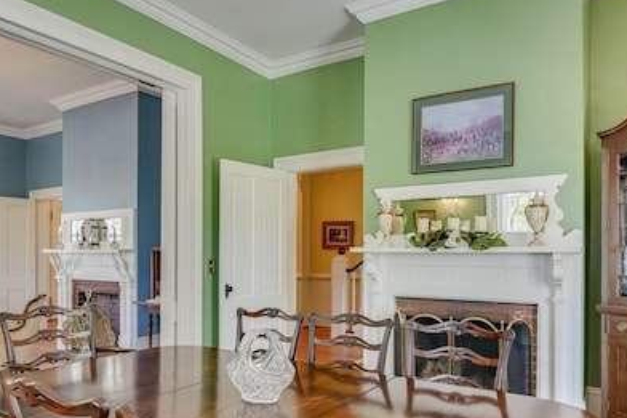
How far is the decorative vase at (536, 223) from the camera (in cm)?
302.7
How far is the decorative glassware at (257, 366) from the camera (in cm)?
171.0
